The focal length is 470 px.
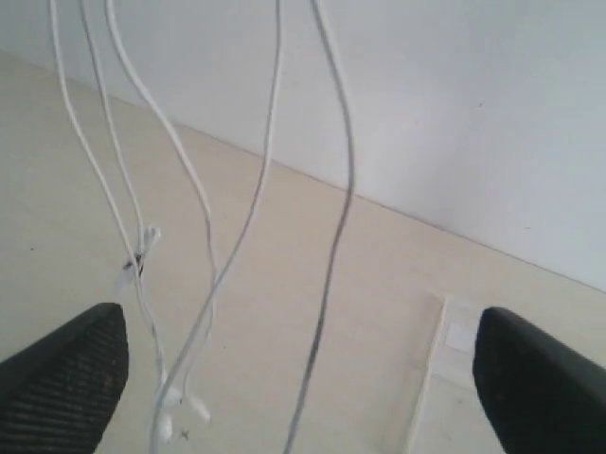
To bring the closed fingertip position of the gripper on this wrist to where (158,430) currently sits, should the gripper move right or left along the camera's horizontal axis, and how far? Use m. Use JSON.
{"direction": "left", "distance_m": 0.110}

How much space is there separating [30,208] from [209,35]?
0.332 metres

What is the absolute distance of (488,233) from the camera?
0.579 meters

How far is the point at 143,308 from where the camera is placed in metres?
0.456

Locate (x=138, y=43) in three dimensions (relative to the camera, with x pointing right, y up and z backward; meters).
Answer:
(-0.262, 0.267, -0.756)

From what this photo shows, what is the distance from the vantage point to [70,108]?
77.8 centimetres

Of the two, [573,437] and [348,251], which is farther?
[348,251]

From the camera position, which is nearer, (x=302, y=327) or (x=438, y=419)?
(x=438, y=419)

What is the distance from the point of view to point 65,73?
2.968 feet

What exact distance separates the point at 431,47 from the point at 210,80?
0.344 meters

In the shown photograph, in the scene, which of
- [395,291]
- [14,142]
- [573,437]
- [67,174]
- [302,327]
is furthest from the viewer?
[14,142]

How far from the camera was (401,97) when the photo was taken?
0.556 m

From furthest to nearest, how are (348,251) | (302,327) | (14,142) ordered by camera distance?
(14,142), (348,251), (302,327)

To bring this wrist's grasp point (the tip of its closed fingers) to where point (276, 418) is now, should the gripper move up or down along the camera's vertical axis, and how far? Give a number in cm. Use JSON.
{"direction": "down", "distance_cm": 13.8}

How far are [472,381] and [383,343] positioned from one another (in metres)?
0.083

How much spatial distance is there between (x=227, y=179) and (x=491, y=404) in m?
0.583

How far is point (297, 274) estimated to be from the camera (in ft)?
1.704

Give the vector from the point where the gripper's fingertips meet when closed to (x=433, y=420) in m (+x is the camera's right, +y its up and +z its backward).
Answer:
(0.109, -0.144, -0.270)

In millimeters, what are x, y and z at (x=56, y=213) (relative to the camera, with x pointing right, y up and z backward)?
(-299, -6, -573)

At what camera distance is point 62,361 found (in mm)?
89

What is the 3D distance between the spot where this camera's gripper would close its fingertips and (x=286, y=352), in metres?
0.330

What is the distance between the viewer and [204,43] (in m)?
0.680

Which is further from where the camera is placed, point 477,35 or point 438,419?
point 477,35

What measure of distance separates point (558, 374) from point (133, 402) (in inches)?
14.59

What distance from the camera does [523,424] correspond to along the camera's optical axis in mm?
98

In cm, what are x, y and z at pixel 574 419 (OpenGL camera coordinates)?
(4.7, -3.7, -8.2)

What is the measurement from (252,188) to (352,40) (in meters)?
0.236
